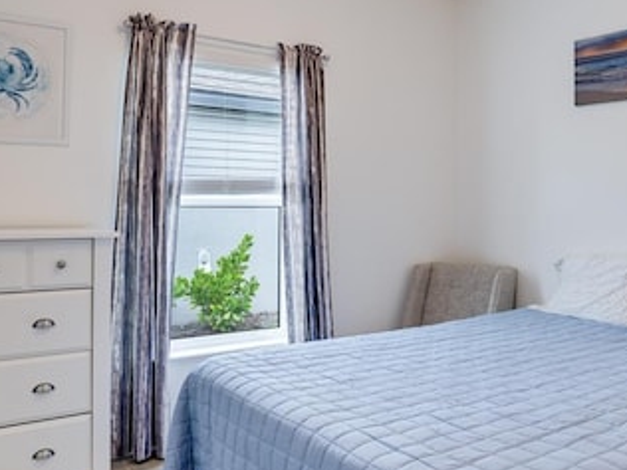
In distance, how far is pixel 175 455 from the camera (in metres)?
2.38

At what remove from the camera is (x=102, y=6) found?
3.18 meters

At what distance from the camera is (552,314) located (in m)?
3.21

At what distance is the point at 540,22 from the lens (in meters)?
3.63

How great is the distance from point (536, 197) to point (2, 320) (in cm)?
279

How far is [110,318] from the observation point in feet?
9.35

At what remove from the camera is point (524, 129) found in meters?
3.78

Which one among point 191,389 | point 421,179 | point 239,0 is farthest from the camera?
point 421,179

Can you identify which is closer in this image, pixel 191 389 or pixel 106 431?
pixel 191 389

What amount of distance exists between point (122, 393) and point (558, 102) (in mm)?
2799

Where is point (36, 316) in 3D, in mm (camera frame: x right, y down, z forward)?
(-1066, 310, 2714)

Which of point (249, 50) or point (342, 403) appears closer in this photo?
point (342, 403)

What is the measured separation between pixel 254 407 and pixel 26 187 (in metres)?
1.72

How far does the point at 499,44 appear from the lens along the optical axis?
394cm

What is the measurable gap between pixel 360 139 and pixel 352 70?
43 cm

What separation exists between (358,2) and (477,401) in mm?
2765

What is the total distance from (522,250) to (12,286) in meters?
2.71

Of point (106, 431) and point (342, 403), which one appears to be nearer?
point (342, 403)

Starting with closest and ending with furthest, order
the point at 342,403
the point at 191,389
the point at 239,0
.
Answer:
the point at 342,403, the point at 191,389, the point at 239,0

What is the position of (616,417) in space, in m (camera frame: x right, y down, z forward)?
(0.85, 0.51, 1.72)

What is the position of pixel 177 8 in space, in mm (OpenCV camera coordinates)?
(-684, -1169, 3337)

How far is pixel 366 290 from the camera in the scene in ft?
13.1

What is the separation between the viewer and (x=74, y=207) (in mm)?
3179
